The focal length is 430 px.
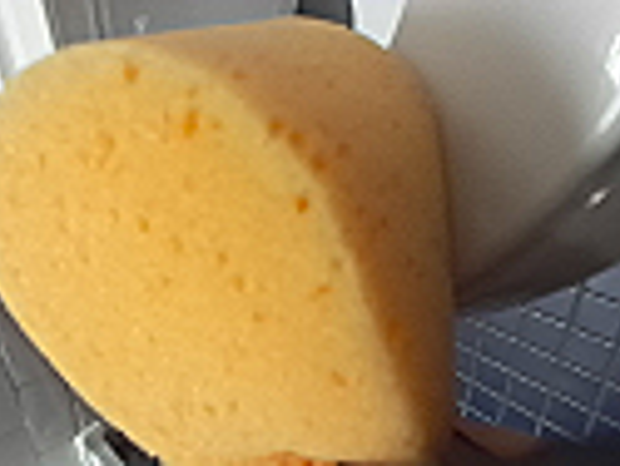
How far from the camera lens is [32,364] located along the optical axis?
0.749 meters

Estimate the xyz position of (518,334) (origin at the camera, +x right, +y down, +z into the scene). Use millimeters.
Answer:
(284, 139, 583)

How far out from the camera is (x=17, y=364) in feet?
2.400

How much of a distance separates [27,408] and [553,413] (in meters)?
0.854

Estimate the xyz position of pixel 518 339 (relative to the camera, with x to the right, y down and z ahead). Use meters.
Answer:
(0.284, 0.146, 0.584)

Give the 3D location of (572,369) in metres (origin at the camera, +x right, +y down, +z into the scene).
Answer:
(0.333, 0.173, 0.540)

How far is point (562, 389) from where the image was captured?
1.820ft

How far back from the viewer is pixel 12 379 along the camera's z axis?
0.733 meters

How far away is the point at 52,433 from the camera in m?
0.810

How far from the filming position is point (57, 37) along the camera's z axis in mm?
330

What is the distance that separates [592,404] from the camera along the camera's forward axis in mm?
534

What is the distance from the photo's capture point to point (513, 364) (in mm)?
598

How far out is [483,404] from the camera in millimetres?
656

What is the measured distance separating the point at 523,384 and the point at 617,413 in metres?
0.112
